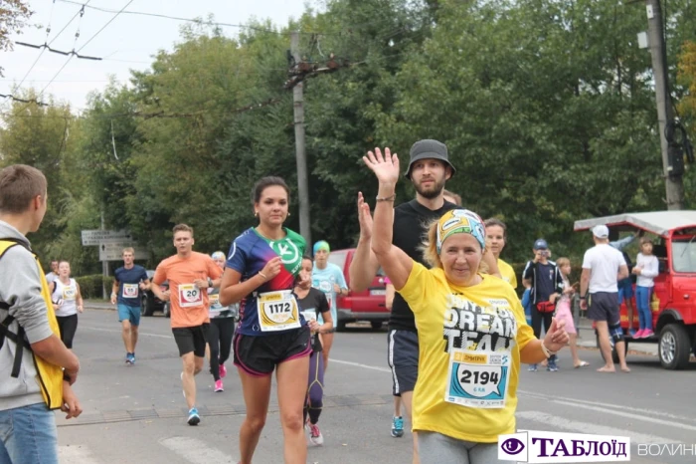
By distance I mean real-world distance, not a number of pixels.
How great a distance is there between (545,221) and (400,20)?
10964 millimetres

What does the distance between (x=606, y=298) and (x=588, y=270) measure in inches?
18.2

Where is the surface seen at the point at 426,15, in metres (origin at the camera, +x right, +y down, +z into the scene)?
(2.90, -8.03, 37.25)

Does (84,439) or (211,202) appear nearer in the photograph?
(84,439)

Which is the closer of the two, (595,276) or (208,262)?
(208,262)

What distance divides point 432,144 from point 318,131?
96.2 ft

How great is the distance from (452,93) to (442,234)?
2292 cm

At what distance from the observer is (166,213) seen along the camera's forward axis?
2052 inches

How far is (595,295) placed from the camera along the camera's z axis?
14.3 metres

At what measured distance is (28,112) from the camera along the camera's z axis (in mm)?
67688

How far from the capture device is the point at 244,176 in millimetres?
41188

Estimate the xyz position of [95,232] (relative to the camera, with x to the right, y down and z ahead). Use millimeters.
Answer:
(-14659, 29, 58344)

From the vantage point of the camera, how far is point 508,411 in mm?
4215

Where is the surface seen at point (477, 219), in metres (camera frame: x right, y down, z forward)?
(0.56, -0.05, 4.34)

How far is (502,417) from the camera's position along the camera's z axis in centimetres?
417

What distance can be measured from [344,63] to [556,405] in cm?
2221

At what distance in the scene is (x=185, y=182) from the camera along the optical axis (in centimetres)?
4672

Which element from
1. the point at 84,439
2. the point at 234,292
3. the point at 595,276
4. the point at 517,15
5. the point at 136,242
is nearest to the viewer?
the point at 234,292

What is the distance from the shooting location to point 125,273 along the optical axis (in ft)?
54.0

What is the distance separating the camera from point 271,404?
10945 millimetres

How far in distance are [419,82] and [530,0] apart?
386cm

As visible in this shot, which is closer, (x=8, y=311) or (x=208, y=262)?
(x=8, y=311)

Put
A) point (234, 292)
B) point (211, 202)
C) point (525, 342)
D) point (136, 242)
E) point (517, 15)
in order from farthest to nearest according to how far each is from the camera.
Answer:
point (136, 242), point (211, 202), point (517, 15), point (234, 292), point (525, 342)
